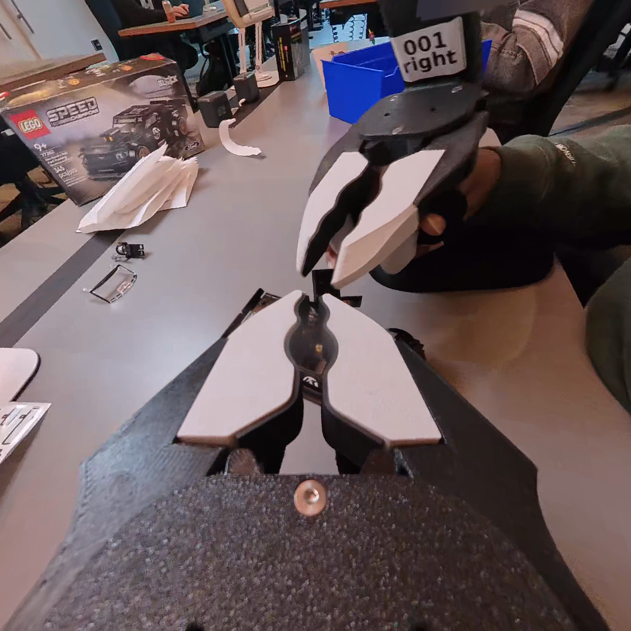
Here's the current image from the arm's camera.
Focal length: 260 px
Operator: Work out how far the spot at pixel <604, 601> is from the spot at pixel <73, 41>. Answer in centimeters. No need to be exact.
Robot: Just about 673 centimetres.
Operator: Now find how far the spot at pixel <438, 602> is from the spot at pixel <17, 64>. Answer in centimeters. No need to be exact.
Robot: It comes to 269 centimetres.
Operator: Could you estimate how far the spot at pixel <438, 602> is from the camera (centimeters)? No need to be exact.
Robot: Roughly 4 centimetres.
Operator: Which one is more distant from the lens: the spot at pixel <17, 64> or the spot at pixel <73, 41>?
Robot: The spot at pixel <73, 41> is deeper.
